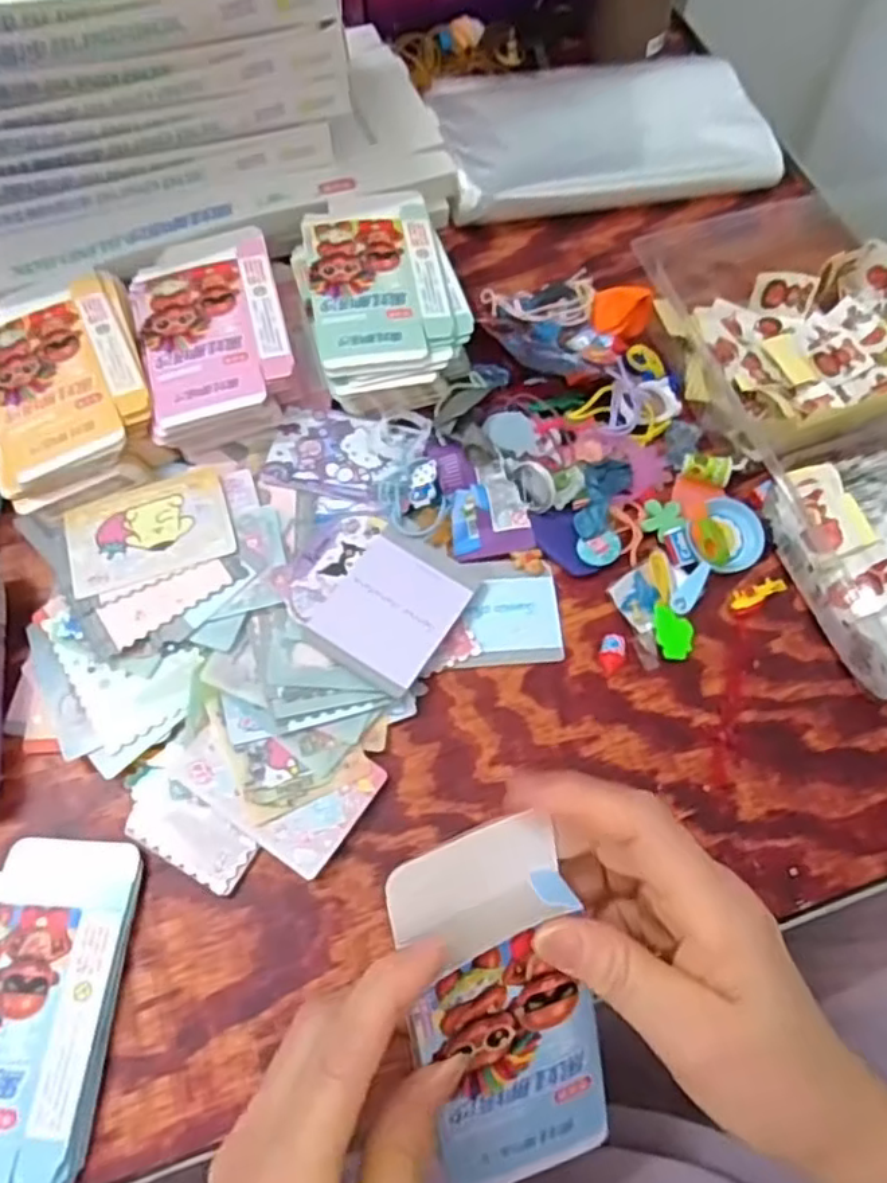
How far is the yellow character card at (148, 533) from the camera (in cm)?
44.2
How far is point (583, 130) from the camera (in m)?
0.60
